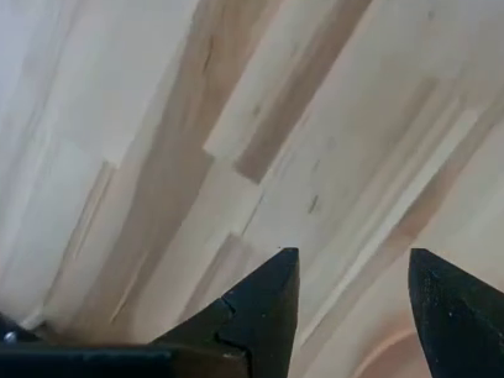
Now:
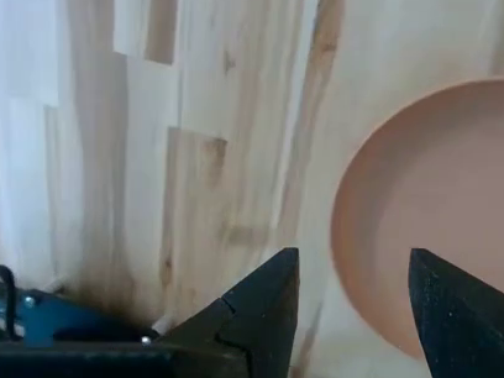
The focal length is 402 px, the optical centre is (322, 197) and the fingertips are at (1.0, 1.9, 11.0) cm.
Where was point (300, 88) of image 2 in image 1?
[371, 252]
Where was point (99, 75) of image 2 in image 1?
[176, 164]
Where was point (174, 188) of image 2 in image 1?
[211, 283]
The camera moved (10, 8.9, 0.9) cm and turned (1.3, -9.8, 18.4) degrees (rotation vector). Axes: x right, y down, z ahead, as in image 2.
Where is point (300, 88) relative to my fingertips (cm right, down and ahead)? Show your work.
In image 1: (371, 252)
Lens distortion: small
Corrected for the turn = (371, 252) rotated by (-1.3, 9.8, -18.4) degrees = (459, 233)
Shift in x = 459 - 300 = 159 px
Pixels from centre = 459 - 322 = 137 px
Depth = (focal length * move right - pixels from centre * move ahead) / shift = (402 * 10 - 137 * 0.9) / 159 = (4020 - 123.3) / 159 = 3896.7 / 159 = 24.5 cm
Right of the camera = (x - centre x) * depth / focal length = (300 - 322) * 24.5 / 402 = -1.3 cm
Down from the camera = (y - centre y) * depth / focal length = (88 - 197) * 24.5 / 402 = -6.6 cm
From the fingertips = (right, down, depth) - fingertips = (-1.3, -6.6, 24.5) - (1.0, 1.9, 11.0) = (-2.3, -8.5, 13.5) cm
Would closing now pinch that exact spot? no
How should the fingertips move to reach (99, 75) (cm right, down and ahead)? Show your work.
In image 1: (176, 164)
Lens distortion: small
Corrected for the turn = (176, 164) rotated by (-1.3, 9.8, -18.4) degrees = (248, 209)
Shift in x = 248 - 99 = 149 px
Pixels from centre = 248 - 322 = -74 px
Depth = (focal length * move right - pixels from centre * move ahead) / shift = (402 * 10 - (-74) * 0.9) / 149 = (4020 - (-66.6)) / 149 = 4086.6 / 149 = 27.4 cm
Right of the camera: about -15.4 cm
Down from the camera: about -8.4 cm
From the fingertips = (right, down, depth) - fingertips = (-15.4, -8.4, 27.4) - (1.0, 1.9, 11.0) = (-16.4, -10.3, 16.4) cm
Would closing now pinch that exact spot? no
